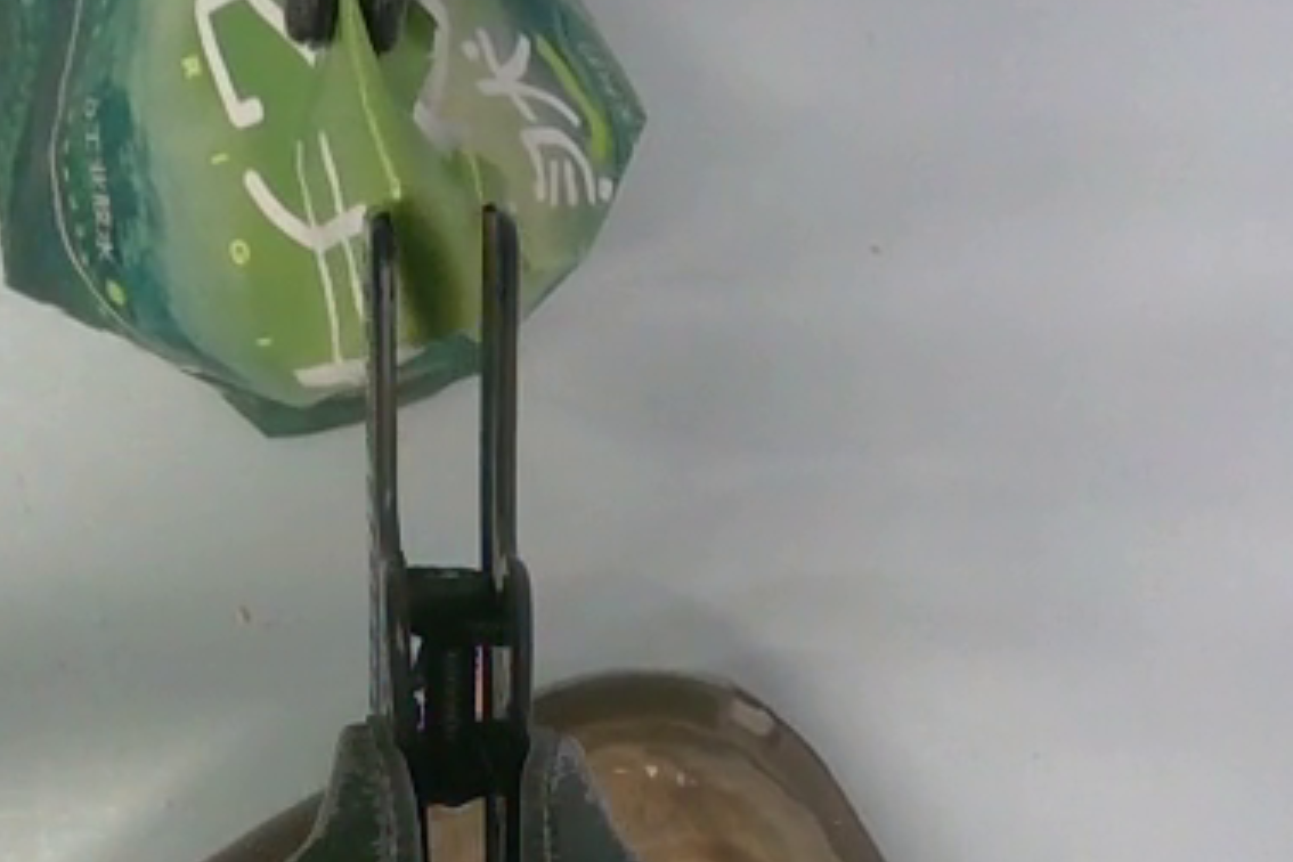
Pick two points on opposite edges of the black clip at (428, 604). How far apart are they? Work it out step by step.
Real size ≈ 1.7 cm
Opposite edges: (375, 606), (529, 603)
Size in pixels = √((529 - 375)² + (606 - 603)²) = 154 px
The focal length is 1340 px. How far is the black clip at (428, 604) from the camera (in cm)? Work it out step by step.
Distance from the camera = focal length × real size / size in pixels = 1340 × 1.7 / 154 = 14.8 cm
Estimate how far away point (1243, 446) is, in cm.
42.2
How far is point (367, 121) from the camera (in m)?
0.16
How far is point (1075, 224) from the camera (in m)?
0.40
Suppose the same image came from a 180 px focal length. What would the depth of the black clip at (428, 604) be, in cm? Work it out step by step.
Distance from the camera = focal length × real size / size in pixels = 180 × 1.7 / 154 = 2.0 cm
